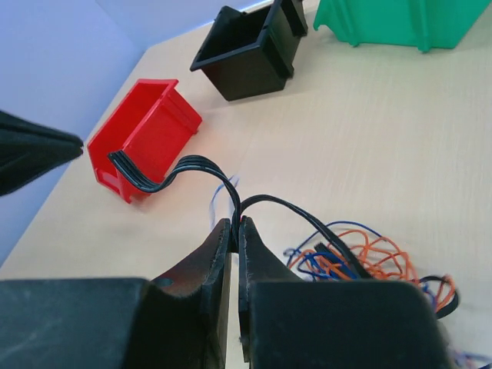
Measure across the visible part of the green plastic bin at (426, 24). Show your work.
True span ≈ 17.4 cm
Opposite edges: (314, 25), (471, 25)
Apparent span = 471 - 314 = 157 px
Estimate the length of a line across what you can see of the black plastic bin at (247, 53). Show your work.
True span ≈ 14.9 cm
Opposite edges: (195, 57), (297, 45)
Apparent span = sqrt((297 - 195)^2 + (57 - 45)^2) = 103 px
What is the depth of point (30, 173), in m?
0.26
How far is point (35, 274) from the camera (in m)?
0.51
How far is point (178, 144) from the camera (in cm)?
45.7
